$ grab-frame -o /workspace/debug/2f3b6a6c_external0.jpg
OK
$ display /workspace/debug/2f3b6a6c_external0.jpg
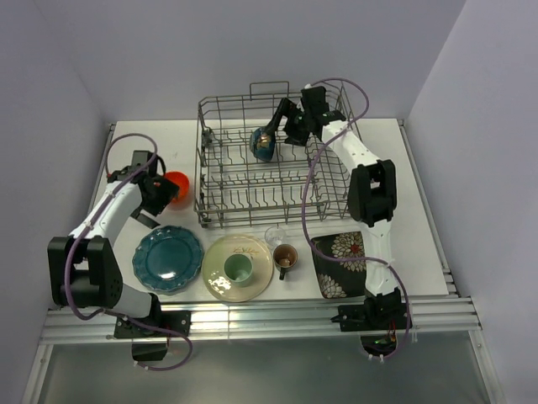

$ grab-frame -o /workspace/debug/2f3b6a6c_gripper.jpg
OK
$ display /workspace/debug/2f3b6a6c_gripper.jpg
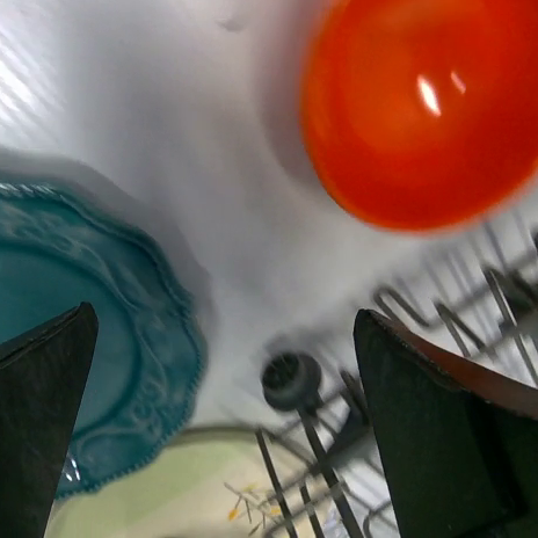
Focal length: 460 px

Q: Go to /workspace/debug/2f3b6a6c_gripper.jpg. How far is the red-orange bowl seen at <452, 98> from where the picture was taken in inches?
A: 7.4
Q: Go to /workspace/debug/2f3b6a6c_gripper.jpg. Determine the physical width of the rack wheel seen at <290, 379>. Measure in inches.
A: 1.3
